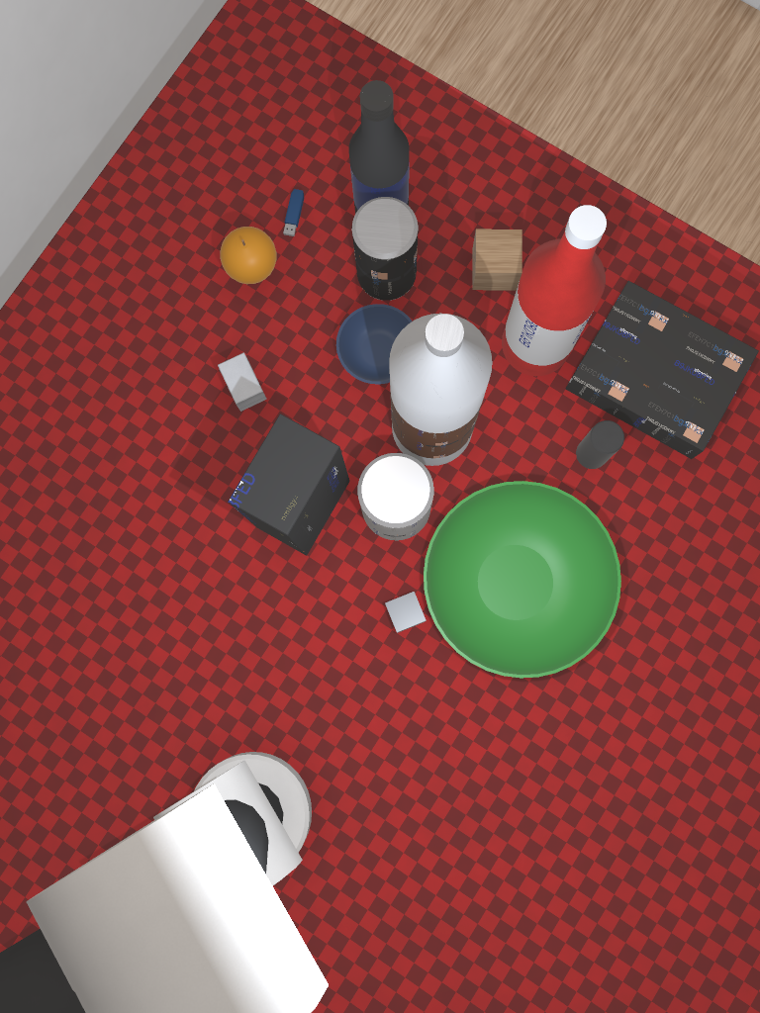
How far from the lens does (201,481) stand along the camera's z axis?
3.479 ft

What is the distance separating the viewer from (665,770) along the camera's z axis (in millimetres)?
1004

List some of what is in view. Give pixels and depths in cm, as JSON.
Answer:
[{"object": "cube", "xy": [405, 611], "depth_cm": 100.2}, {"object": "bowl", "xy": [370, 341], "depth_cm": 107.6}]

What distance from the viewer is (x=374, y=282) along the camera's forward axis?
1.037 meters

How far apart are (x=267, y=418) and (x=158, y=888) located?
0.721 metres

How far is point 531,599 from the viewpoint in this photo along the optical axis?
102.9cm

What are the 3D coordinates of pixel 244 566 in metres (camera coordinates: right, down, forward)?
(-0.145, 0.064, 1.045)

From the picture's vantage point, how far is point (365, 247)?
0.969 m

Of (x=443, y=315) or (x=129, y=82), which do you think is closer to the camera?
(x=443, y=315)

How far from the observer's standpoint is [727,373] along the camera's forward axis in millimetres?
1021

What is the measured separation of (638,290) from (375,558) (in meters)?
0.399

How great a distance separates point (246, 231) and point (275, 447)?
0.296 metres

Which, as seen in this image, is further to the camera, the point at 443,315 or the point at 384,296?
the point at 384,296

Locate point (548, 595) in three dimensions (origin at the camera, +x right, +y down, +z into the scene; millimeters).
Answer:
(178, 93, 1029)

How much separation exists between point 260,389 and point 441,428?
0.244 meters

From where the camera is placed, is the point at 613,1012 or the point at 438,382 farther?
the point at 613,1012

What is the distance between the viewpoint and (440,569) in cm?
101.4

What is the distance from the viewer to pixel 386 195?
3.285 feet
